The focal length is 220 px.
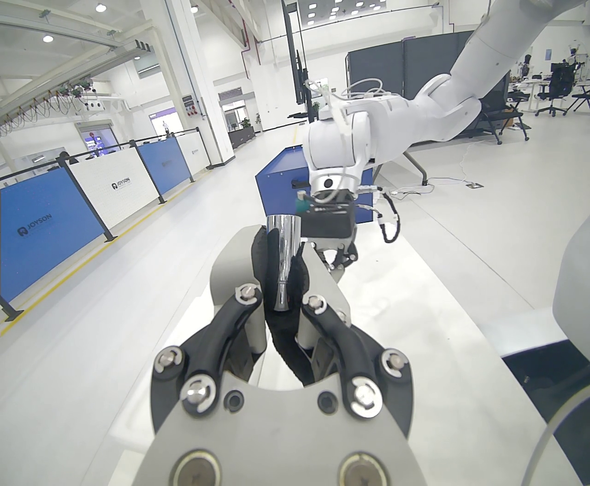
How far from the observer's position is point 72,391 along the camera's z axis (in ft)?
3.645

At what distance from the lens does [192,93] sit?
15.850 ft

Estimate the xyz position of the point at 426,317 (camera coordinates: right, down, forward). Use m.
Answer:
(0.274, 0.134, 0.411)

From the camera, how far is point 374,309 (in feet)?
1.495

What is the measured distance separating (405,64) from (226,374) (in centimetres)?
452.2

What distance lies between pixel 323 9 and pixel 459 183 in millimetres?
5631

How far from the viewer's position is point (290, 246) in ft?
0.405

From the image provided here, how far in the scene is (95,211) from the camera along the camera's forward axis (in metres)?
2.976

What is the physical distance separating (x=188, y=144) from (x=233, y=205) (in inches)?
126.70

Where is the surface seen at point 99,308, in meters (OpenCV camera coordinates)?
(-1.497, 0.501, 1.738)

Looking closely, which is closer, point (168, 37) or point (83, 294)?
point (83, 294)

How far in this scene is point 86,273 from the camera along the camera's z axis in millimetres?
2347

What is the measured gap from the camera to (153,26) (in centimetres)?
391.6

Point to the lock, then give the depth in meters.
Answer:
(284, 243), 0.123 meters

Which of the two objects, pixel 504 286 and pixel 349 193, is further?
pixel 504 286

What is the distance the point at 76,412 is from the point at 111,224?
117.36 inches

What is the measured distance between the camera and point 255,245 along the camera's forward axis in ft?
0.377

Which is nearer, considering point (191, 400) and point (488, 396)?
point (191, 400)
